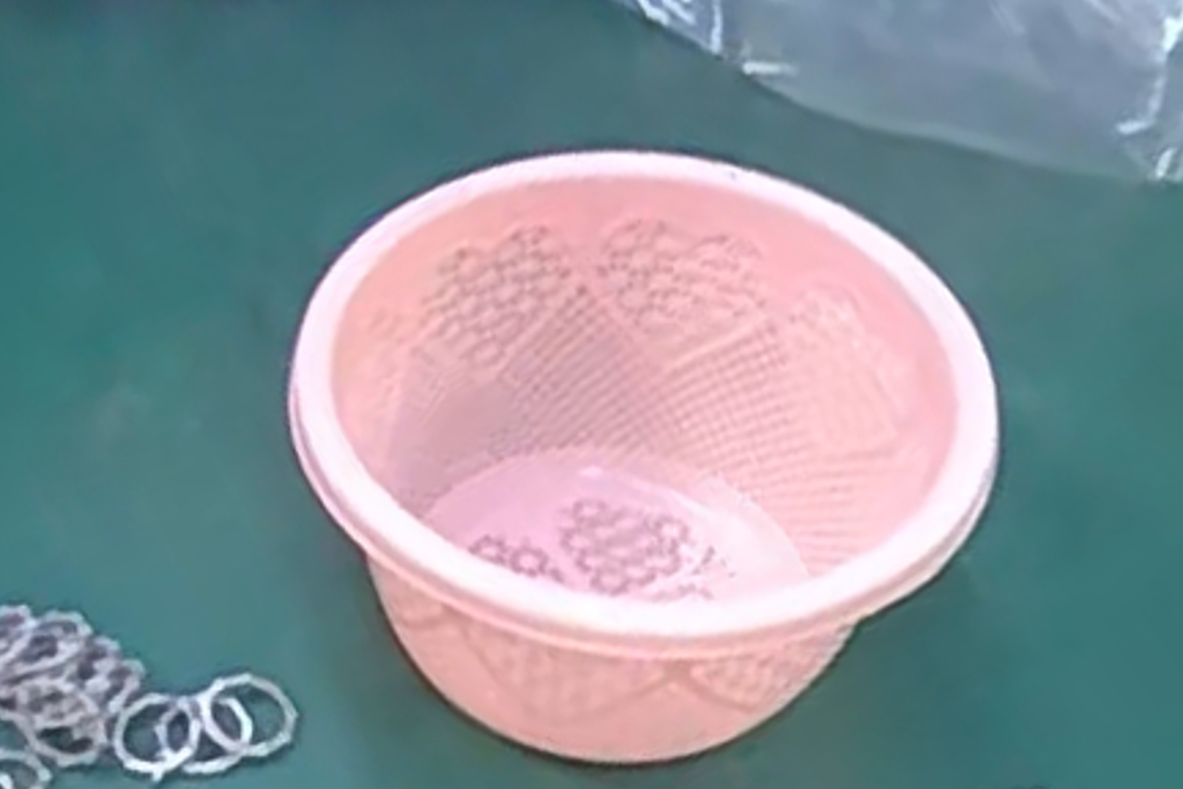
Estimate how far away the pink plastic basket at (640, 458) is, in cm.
42.6
